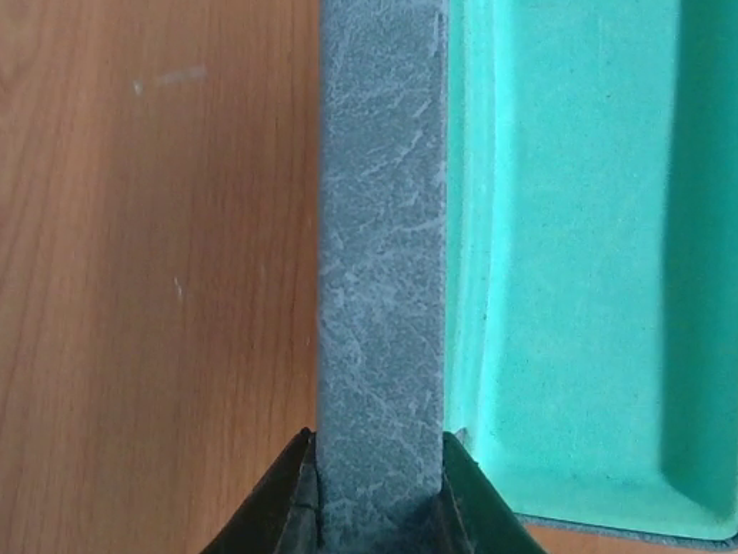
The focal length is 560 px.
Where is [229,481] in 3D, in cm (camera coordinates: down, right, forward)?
(8.0, -5.5, 22.0)

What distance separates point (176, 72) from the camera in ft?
0.780

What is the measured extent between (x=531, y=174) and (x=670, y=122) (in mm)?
35

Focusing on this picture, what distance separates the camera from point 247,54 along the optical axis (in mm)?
235

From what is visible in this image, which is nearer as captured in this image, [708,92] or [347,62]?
[347,62]

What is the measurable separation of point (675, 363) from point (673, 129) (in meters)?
0.057

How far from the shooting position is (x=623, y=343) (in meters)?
0.139

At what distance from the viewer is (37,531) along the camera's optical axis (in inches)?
8.95

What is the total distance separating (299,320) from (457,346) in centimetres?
10.0

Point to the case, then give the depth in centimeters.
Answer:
[378, 206], 7.3 centimeters

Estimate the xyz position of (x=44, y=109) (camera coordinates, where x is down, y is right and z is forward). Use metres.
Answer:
(-0.074, -0.144, 0.243)

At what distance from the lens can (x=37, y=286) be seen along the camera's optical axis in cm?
23.6

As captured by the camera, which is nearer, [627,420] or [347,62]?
[347,62]

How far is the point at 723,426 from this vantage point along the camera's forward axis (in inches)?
5.04

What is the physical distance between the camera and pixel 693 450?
132 millimetres

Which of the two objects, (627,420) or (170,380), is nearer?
(627,420)

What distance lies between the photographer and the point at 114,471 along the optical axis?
0.226 m

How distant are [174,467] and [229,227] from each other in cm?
9.9
